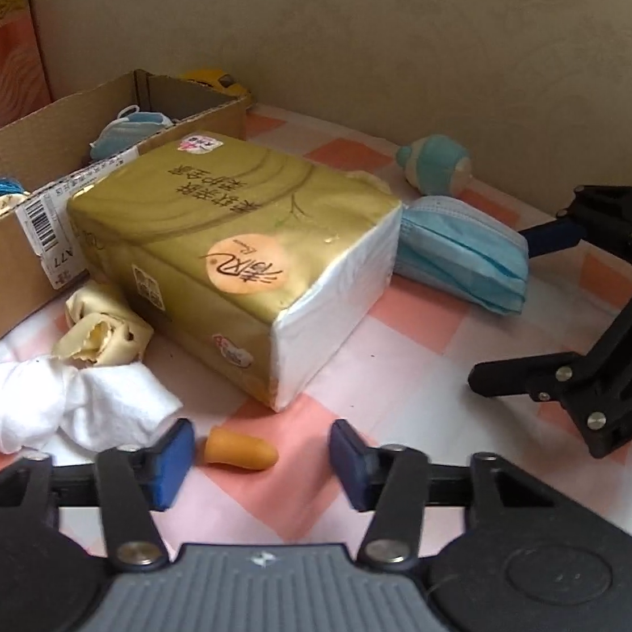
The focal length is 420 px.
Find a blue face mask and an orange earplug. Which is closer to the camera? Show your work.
Blue face mask: pixel (452, 248), depth ~ 20.0 cm
Orange earplug: pixel (225, 447), depth ~ 15.5 cm
Comparison: 15.5 < 20.0
Answer: orange earplug
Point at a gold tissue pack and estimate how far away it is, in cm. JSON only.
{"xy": [250, 253], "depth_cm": 15.1}
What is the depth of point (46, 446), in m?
0.165
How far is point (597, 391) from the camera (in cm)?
12.1
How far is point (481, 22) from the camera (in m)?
0.222
